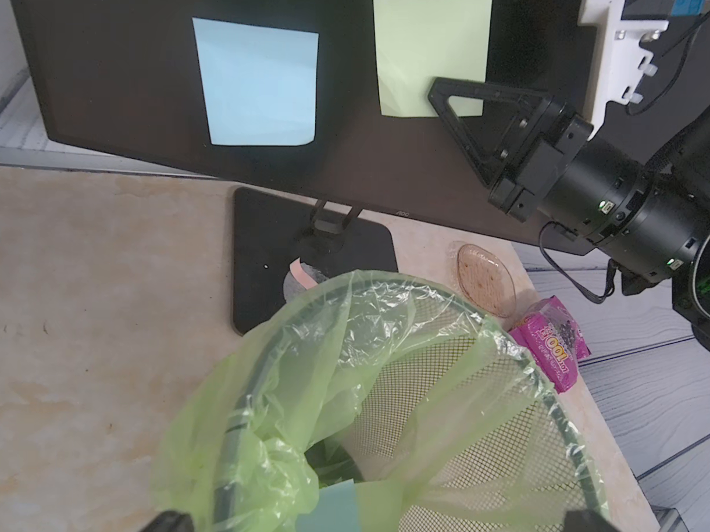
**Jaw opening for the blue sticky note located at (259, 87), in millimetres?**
Close to 77mm.

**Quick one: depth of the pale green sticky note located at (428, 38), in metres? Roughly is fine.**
Close to 0.25m.

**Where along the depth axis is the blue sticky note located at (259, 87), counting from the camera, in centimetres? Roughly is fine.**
I'd say 27cm.

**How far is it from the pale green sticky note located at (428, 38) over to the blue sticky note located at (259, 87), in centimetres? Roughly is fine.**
12cm

